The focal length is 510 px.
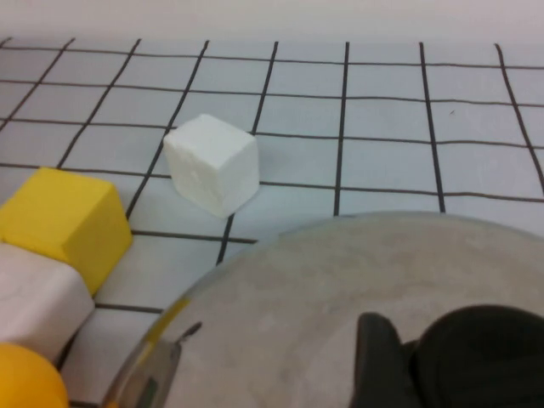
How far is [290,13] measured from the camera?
0.369m

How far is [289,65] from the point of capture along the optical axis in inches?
14.19

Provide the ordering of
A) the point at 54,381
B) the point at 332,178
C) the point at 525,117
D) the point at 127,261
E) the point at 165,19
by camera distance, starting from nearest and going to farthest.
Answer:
the point at 54,381 → the point at 127,261 → the point at 332,178 → the point at 525,117 → the point at 165,19

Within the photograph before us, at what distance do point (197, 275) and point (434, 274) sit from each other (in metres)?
0.102

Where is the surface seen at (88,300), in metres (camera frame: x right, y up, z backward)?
(-0.071, -0.033, -0.203)

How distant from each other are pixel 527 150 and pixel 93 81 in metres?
0.269

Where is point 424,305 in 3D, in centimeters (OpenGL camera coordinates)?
(6.2, -3.7, -20.9)

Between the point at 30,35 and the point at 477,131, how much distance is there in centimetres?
32.3

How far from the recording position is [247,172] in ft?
0.818

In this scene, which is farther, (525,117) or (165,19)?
(165,19)

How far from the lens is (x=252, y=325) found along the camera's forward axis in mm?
201

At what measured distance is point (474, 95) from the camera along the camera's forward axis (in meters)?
0.328

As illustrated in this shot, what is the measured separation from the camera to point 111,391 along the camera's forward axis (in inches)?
7.30

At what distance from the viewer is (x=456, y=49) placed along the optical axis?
0.370 m

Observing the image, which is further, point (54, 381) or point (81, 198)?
point (81, 198)

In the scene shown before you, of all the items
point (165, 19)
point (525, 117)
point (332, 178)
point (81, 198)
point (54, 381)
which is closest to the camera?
point (54, 381)

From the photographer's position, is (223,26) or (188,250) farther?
(223,26)

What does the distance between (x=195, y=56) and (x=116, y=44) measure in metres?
0.060

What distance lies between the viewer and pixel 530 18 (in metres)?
0.354

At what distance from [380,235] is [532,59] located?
21.7 cm

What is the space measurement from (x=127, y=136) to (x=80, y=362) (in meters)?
0.144

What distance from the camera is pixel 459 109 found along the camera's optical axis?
31.7cm

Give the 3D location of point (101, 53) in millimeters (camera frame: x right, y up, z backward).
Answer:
(-119, 115, -367)
